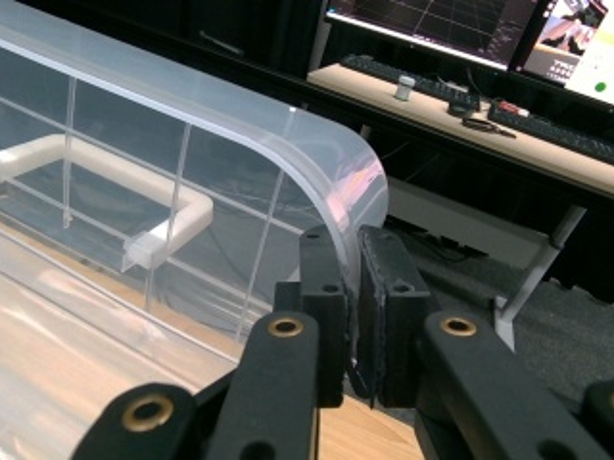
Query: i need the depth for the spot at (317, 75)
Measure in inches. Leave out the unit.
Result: 41.9
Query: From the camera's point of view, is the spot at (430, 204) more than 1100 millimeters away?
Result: yes
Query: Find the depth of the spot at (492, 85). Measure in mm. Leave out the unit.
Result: 1347
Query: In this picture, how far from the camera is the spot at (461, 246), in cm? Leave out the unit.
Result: 196.2
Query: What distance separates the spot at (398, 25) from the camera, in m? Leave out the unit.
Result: 1.330
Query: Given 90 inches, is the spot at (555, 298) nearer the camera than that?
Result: yes
